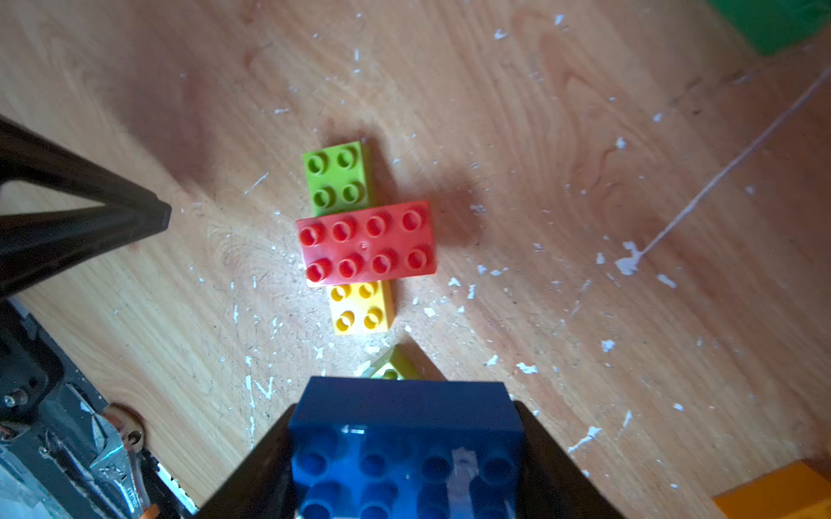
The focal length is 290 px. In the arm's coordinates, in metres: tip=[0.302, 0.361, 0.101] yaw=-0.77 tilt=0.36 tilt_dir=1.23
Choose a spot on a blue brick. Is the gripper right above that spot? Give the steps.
Blue brick: at (379, 435)
Spot straight below the gripper: (409, 419)
Offset right in the image ≈ -0.003 m
Offset up in the image ≈ 0.012 m (measured parallel to the ground, though from here the point appears below the landing spot)
Image right, in the arm's axes = (cos(yaw), sin(yaw)) = (cos(-0.77), sin(-0.77)) = (0.718, -0.696)
Image up, in the arm's axes = (-sin(yaw), cos(yaw)) = (0.696, 0.718)
Move = offset right × image right + offset up × image up = -0.003 × (0.718, -0.696) + 0.012 × (0.696, 0.718) = (0.006, 0.011) m
New position = tip + move = (0.302, 0.361) + (0.006, 0.011) = (0.308, 0.372) m
Length of the move = √(0.006² + 0.011²) = 0.013 m
Lined up (within 0.02 m)? 0.013 < 0.02, so yes
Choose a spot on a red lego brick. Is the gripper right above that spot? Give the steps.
Red lego brick: at (368, 245)
Spot straight below the gripper: (409, 419)
Offset right in the image ≈ -0.026 m
Offset up in the image ≈ 0.047 m
Image right, in the arm's axes = (cos(yaw), sin(yaw)) = (cos(-0.77), sin(-0.77)) = (0.718, -0.696)
Image up, in the arm's axes = (-sin(yaw), cos(yaw)) = (0.696, 0.718)
Move = offset right × image right + offset up × image up = -0.026 × (0.718, -0.696) + 0.047 × (0.696, 0.718) = (0.014, 0.052) m
New position = tip + move = (0.302, 0.361) + (0.014, 0.052) = (0.316, 0.413) m
Length of the move = √(0.014² + 0.052²) = 0.054 m
Lined up (within 0.02 m)? 0.054 ≥ 0.02, so no
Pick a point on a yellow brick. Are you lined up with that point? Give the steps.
Yellow brick: at (362, 307)
Spot straight below the gripper: (409, 419)
Offset right in the image ≈ -0.036 m
Offset up in the image ≈ 0.014 m
Image right, in the arm's axes = (cos(yaw), sin(yaw)) = (cos(-0.77), sin(-0.77)) = (0.718, -0.696)
Image up, in the arm's axes = (-sin(yaw), cos(yaw)) = (0.696, 0.718)
Move = offset right × image right + offset up × image up = -0.036 × (0.718, -0.696) + 0.014 × (0.696, 0.718) = (-0.016, 0.035) m
New position = tip + move = (0.302, 0.361) + (-0.016, 0.035) = (0.286, 0.396) m
Length of the move = √((-0.016)² + 0.035²) = 0.038 m
Lined up (within 0.02 m)? 0.038 ≥ 0.02, so no
